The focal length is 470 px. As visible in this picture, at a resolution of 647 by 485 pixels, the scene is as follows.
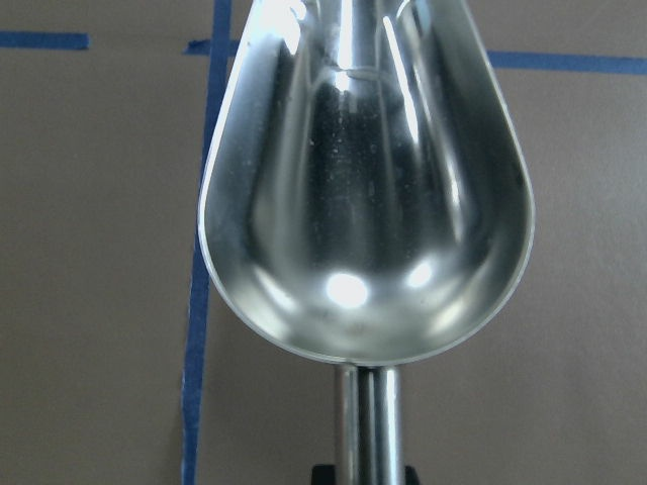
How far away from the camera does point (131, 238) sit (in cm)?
24.5

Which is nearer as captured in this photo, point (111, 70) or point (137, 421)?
point (137, 421)

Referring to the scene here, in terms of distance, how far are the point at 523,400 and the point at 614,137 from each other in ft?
0.503

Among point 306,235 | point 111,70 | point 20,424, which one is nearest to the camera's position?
point 306,235

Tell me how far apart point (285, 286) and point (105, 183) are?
15.3 cm

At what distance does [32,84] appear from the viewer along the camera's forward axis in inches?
10.03

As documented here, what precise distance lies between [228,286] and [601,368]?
0.685 feet

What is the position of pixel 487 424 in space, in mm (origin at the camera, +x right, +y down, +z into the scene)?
(83, 93, 237)

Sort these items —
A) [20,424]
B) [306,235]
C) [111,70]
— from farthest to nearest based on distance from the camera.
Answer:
[111,70], [20,424], [306,235]

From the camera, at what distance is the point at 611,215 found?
0.254 m

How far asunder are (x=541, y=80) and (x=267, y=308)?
217 millimetres

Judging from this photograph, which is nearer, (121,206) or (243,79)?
(243,79)

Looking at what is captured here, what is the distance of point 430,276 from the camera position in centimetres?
14.7

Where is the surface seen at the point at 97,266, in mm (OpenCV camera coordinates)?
(-118, 13, 243)

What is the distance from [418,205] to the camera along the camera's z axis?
0.519 feet

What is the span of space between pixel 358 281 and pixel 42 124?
20.8 cm

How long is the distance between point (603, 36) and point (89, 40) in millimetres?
291

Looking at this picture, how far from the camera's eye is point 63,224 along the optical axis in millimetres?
245

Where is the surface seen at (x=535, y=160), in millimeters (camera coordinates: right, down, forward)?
(116, -45, 257)

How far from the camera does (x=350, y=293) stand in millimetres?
146

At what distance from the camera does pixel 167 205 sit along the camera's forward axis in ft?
0.814

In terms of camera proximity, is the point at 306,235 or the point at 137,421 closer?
the point at 306,235

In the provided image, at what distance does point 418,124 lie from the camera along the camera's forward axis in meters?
0.169
